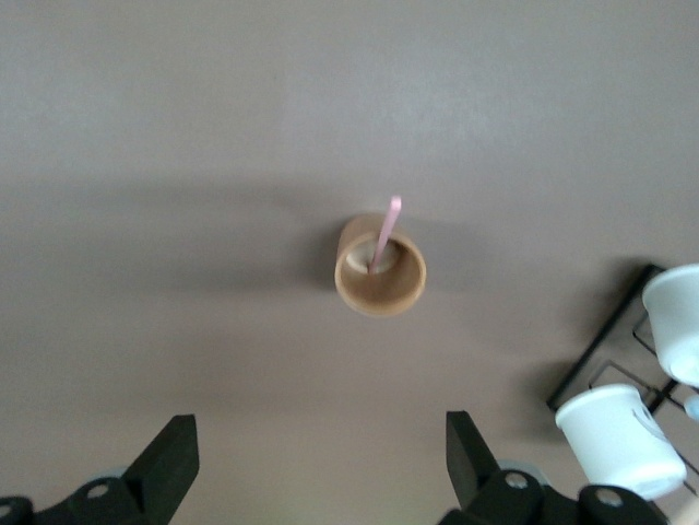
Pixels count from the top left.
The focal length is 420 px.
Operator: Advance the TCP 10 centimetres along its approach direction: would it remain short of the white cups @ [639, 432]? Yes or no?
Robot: Yes.
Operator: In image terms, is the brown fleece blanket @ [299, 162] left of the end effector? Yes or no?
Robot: Not in view.
